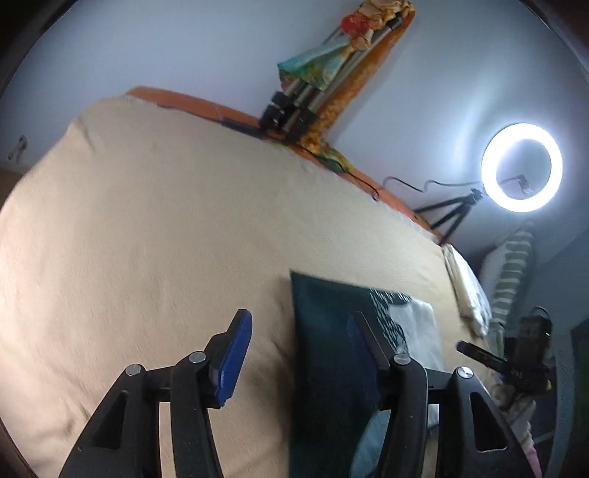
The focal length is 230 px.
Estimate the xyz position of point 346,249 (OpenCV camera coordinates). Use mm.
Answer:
(60, -4, 266)

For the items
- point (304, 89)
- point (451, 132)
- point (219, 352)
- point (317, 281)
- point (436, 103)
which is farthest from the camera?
point (451, 132)

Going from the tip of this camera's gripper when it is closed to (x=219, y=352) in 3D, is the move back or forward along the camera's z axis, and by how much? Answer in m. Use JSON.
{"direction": "back", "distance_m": 0.051}

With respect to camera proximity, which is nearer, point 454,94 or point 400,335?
point 400,335

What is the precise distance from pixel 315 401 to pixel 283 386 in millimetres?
27

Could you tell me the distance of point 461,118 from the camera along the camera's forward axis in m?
0.31

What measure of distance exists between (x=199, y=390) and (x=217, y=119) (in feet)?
1.09

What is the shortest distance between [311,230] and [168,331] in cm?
17.8

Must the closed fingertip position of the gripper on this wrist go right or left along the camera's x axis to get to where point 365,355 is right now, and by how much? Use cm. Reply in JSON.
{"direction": "right", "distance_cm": 2.8}

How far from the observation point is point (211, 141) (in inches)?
9.09

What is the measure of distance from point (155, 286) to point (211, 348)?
82 millimetres

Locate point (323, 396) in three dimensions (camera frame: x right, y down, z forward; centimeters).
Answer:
(2.1, 11.1, 14.7)

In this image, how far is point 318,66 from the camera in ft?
0.72

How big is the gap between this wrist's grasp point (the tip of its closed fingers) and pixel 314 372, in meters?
0.07

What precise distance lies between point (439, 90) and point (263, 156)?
36.2 cm

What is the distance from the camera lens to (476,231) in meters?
0.64

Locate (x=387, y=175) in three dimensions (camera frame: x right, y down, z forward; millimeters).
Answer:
(208, -177, 459)

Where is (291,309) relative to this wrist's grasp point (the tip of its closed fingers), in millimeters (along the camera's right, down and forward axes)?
(-4, 13, 54)

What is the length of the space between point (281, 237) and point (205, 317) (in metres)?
0.11

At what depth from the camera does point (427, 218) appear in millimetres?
568

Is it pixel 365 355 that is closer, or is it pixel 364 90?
pixel 365 355

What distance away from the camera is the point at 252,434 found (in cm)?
11.4

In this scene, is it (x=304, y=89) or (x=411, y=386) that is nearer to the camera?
(x=411, y=386)

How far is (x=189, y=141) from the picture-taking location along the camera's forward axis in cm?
21.2

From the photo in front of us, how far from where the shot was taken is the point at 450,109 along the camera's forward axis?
11.78 inches

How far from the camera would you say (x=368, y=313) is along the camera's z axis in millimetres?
207

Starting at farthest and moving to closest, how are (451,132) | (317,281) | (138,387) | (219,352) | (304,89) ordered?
1. (451,132)
2. (304,89)
3. (317,281)
4. (219,352)
5. (138,387)
